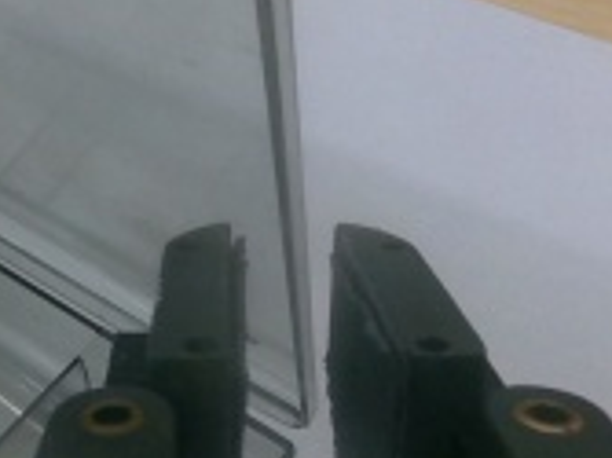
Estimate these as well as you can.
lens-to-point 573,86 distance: 30.3 centimetres.
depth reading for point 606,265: 24.9 centimetres.
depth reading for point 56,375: 20.0 centimetres.
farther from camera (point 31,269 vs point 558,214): Point 558,214.
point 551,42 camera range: 32.1 centimetres.
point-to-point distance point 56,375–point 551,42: 22.7 centimetres.
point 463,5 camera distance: 33.6 centimetres.
